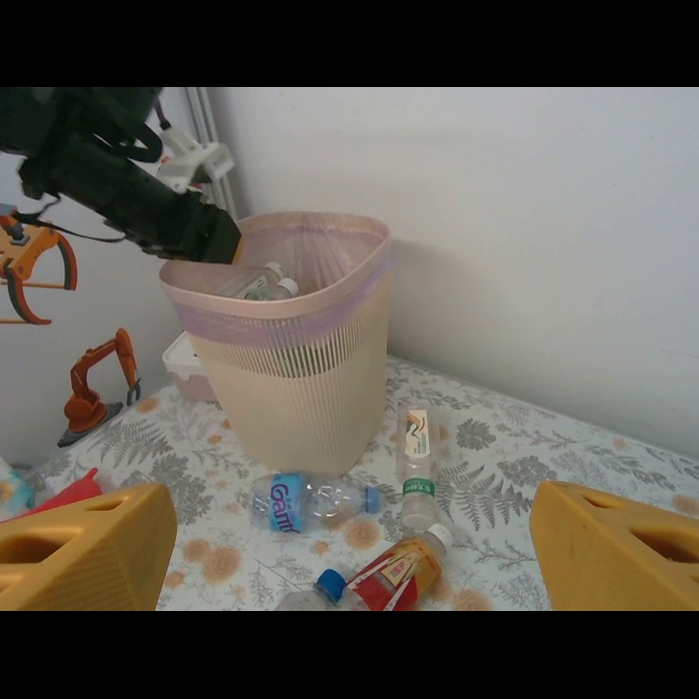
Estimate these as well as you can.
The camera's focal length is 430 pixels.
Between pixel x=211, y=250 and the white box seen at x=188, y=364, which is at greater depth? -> the white box seen at x=188, y=364
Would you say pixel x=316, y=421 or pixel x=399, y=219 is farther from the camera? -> pixel x=399, y=219
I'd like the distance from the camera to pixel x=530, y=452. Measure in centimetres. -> 60.7 cm
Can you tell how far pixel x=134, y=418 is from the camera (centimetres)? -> 74.8 cm
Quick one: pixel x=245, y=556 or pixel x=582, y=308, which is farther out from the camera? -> pixel x=582, y=308
